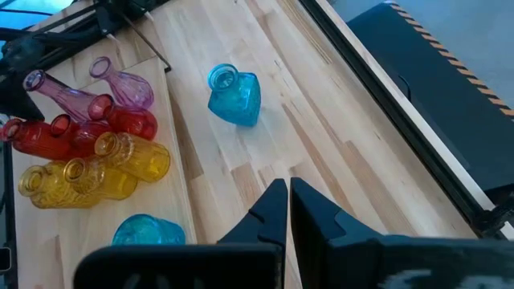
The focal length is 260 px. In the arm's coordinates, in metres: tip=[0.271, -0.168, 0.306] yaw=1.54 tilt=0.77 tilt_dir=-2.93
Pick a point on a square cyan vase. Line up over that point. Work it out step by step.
Square cyan vase: at (234, 100)
Spot straight below the gripper: (316, 233)
Error right in the image ≈ -0.101 m
Error up in the image ≈ 0.183 m
Image right, in the arm's axes = (cos(yaw), sin(yaw)) = (cos(1.54), sin(1.54)) = (0.031, 1.000)
Image up, in the arm's axes = (-sin(yaw), cos(yaw)) = (-1.000, 0.031)
Move = error right × image right + error up × image up = -0.101 × (0.031, 1.000) + 0.183 × (-1.000, 0.031) = (-0.186, -0.095) m
New position = tip + move = (0.271, -0.168) + (-0.186, -0.095) = (0.085, -0.263) m
Distance to move = √((-0.186)² + (-0.095)²) = 0.209 m
Lined up before moving (within 0.02 m)? 0.209 ≥ 0.02, so no
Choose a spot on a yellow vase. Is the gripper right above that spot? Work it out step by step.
Yellow vase: at (134, 155)
Spot straight below the gripper: (316, 233)
Error right in the image ≈ -0.238 m
Error up in the image ≈ 0.100 m
Image right, in the arm's axes = (cos(yaw), sin(yaw)) = (cos(1.54), sin(1.54)) = (0.031, 1.000)
Image up, in the arm's axes = (-sin(yaw), cos(yaw)) = (-1.000, 0.031)
Move = error right × image right + error up × image up = -0.238 × (0.031, 1.000) + 0.100 × (-1.000, 0.031) = (-0.107, -0.235) m
New position = tip + move = (0.271, -0.168) + (-0.107, -0.235) = (0.164, -0.403) m
Distance to move = √((-0.107)² + (-0.235)²) = 0.258 m
Lined up (within 0.02 m)? 0.258 ≥ 0.02, so no
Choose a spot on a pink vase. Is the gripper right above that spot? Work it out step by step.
Pink vase: at (131, 88)
Spot straight below the gripper: (316, 233)
Error right in the image ≈ -0.284 m
Error up in the image ≈ 0.229 m
Image right, in the arm's axes = (cos(yaw), sin(yaw)) = (cos(1.54), sin(1.54)) = (0.031, 1.000)
Image up, in the arm's axes = (-sin(yaw), cos(yaw)) = (-1.000, 0.031)
Move = error right × image right + error up × image up = -0.284 × (0.031, 1.000) + 0.229 × (-1.000, 0.031) = (-0.238, -0.277) m
New position = tip + move = (0.271, -0.168) + (-0.238, -0.277) = (0.033, -0.445) m
Distance to move = √((-0.238)² + (-0.277)²) = 0.365 m
Lined up (within 0.02 m)? 0.365 ≥ 0.02, so no
